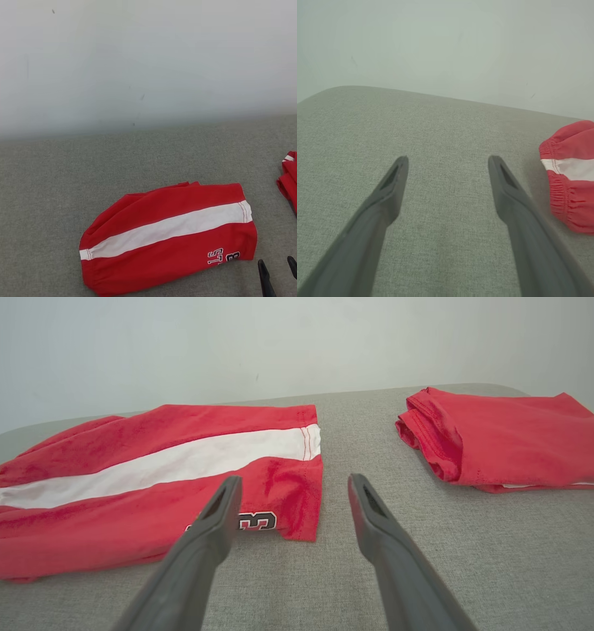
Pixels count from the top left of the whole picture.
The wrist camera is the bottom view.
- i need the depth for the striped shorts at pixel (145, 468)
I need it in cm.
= 24.0
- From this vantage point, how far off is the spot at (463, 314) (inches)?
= 22.0
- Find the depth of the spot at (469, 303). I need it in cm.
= 54.8
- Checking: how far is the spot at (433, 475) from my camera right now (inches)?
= 9.7
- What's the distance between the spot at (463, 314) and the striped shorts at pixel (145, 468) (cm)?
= 66.6
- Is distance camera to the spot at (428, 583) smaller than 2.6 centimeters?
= no
